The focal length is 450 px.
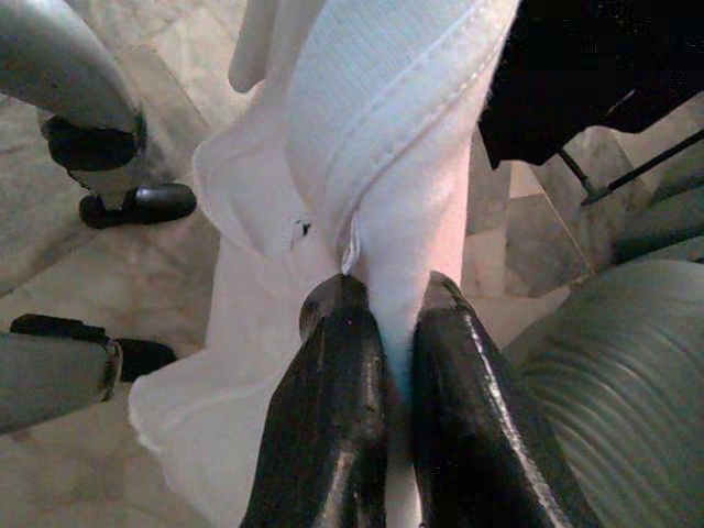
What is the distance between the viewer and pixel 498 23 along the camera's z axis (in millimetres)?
66

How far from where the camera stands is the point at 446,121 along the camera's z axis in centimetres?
6.7

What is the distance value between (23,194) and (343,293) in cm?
80.7

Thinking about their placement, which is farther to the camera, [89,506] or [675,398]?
[89,506]

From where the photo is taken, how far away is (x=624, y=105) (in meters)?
0.518

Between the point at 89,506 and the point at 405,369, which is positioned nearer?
the point at 405,369

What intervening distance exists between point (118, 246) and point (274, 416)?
0.734 metres

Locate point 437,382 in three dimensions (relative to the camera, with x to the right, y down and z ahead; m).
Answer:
(0.012, 0.018, 0.063)

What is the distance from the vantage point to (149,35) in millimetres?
793

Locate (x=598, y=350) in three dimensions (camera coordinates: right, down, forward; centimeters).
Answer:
(27.3, 10.2, 48.5)

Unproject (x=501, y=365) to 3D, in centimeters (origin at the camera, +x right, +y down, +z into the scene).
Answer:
(2.2, 1.6, 6.4)

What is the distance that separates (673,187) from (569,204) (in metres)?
0.215

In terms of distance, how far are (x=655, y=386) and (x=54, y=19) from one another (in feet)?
1.958

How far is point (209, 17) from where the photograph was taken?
834mm

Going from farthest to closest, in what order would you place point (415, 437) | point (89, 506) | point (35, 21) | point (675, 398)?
point (89, 506) → point (675, 398) → point (35, 21) → point (415, 437)

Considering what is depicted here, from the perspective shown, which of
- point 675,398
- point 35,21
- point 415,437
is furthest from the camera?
point 675,398

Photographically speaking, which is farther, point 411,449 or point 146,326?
point 146,326

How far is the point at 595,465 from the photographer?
0.401 m

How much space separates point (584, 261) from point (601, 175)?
0.730 ft

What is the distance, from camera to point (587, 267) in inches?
35.77

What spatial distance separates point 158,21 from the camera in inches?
31.69

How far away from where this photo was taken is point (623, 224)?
95.7cm
